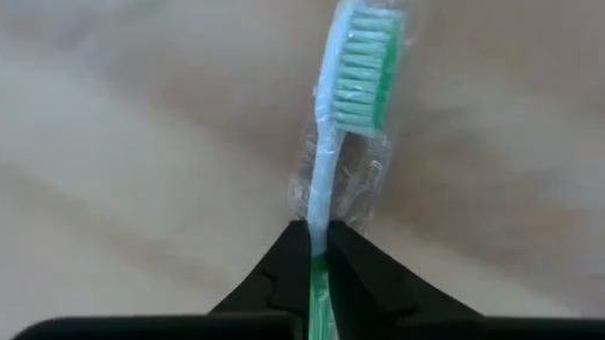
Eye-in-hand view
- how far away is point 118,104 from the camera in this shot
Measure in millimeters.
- The depth of point 118,104 is 108 mm.
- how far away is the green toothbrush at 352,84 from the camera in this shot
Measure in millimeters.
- The depth of the green toothbrush at 352,84 is 94 mm.
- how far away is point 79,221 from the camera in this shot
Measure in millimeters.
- The depth of point 79,221 is 120 mm.
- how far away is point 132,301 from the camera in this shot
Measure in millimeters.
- The depth of point 132,301 is 125 mm.
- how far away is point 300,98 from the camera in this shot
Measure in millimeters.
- The depth of point 300,98 is 101 mm.
